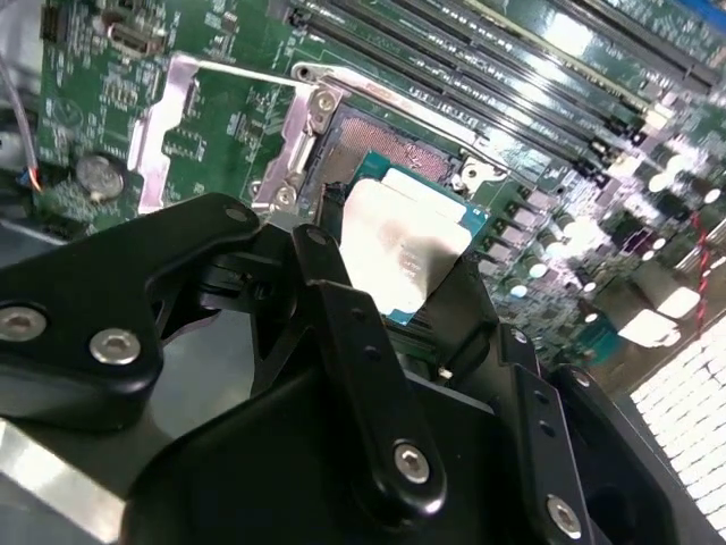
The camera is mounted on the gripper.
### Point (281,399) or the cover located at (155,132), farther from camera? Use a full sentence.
Between point (281,399) and the cover located at (155,132), the object deeper in the scene is the cover located at (155,132).

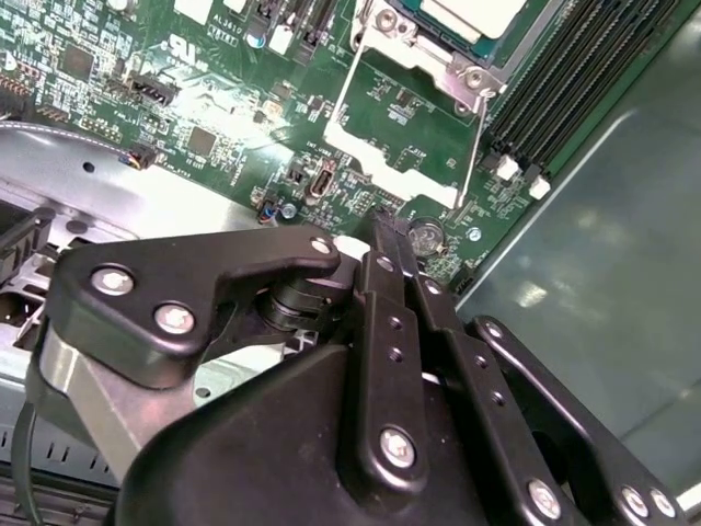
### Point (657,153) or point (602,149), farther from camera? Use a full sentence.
Between point (657,153) and point (602,149), the object deeper in the scene is point (602,149).

